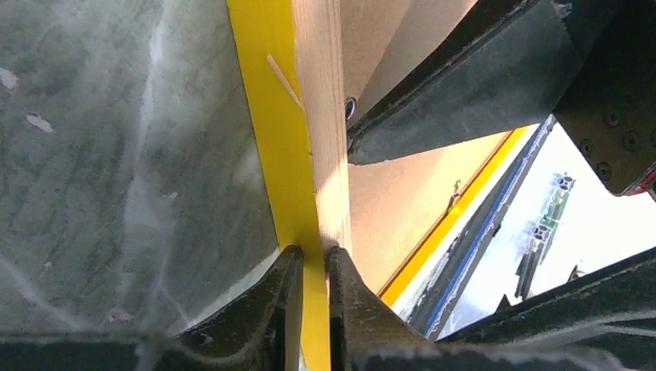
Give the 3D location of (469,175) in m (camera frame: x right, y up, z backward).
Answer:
(0.096, 0.007, -0.305)

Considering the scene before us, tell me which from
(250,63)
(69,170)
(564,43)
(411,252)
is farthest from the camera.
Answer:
(411,252)

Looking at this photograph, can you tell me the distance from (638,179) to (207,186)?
0.125 m

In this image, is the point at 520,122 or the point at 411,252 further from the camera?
the point at 411,252

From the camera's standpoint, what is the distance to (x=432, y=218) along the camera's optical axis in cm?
27.6

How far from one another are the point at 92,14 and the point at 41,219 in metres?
0.039

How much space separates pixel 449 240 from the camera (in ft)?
0.962

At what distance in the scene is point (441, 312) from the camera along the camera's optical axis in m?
0.391

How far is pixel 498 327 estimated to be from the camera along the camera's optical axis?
9.5 cm

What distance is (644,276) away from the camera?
8.1 centimetres

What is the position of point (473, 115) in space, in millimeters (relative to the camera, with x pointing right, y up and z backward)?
(46, 22, -143)

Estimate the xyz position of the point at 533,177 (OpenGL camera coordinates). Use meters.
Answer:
(0.262, 0.010, -0.570)

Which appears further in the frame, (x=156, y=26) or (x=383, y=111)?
(x=383, y=111)

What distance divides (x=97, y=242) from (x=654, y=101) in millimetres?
146

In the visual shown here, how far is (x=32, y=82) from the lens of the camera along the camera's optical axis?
76 millimetres

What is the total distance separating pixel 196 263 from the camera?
0.125 metres

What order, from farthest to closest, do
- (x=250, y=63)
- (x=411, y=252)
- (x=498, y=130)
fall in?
(x=411, y=252) > (x=498, y=130) > (x=250, y=63)

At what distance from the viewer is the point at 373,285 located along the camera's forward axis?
237 millimetres

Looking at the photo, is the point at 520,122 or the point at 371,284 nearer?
the point at 520,122

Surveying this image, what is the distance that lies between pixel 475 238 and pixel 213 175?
335 millimetres

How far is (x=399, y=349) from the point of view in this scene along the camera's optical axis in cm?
3.3

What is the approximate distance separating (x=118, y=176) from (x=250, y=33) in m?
0.042

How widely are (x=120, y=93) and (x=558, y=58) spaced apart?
120 millimetres
